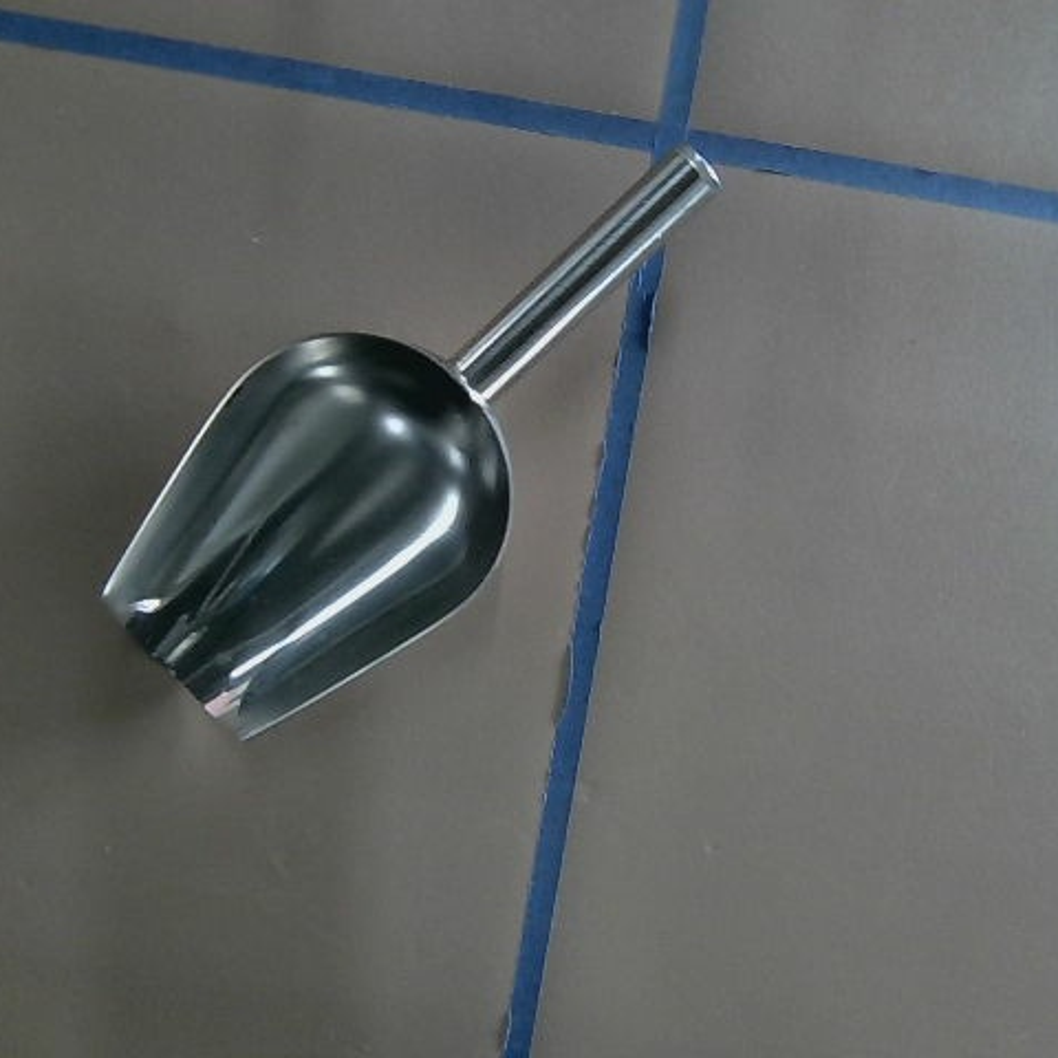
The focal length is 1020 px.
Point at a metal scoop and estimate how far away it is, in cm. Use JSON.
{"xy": [331, 516], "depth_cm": 33.4}
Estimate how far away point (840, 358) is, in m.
0.368
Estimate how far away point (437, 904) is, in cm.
37.8
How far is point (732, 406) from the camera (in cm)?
36.8
